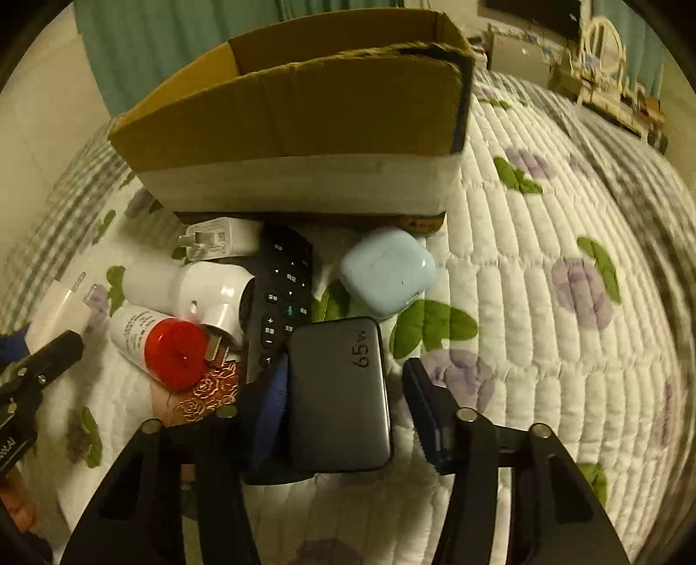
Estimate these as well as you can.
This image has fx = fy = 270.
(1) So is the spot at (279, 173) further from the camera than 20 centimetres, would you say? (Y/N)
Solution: N.
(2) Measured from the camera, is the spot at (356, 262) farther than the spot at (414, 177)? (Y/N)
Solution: Y.
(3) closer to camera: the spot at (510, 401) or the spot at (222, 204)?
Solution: The spot at (510, 401).
